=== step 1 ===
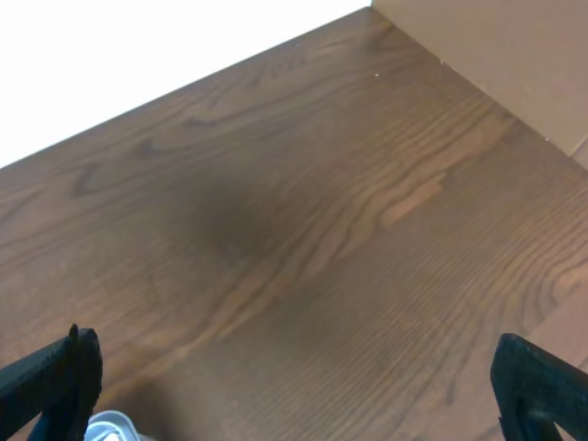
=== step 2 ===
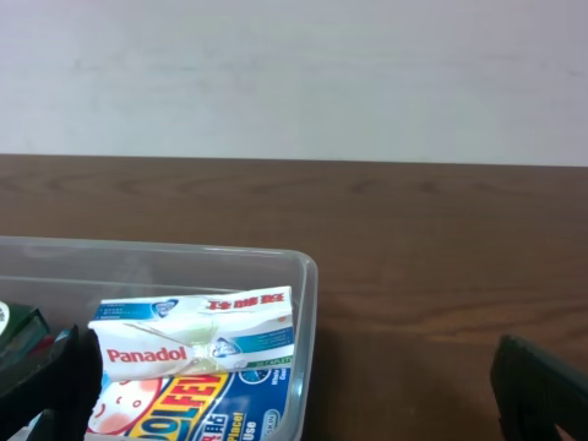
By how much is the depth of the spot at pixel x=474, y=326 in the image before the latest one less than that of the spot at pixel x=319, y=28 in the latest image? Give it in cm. 11.3
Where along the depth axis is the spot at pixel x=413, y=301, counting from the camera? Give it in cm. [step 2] 34.6
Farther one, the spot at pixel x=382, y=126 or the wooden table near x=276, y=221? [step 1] spot at pixel x=382, y=126
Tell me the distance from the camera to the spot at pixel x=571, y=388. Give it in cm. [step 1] 6.9
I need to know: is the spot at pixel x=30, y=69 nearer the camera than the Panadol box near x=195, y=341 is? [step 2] no
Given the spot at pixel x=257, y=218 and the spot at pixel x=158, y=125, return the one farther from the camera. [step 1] spot at pixel x=158, y=125
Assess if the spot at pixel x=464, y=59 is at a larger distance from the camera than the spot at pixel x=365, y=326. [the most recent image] yes
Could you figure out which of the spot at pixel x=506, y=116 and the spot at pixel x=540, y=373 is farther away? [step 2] spot at pixel x=506, y=116
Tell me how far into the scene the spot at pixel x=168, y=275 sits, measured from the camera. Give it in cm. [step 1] 43.9
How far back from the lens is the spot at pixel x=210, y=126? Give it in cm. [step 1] 55.2
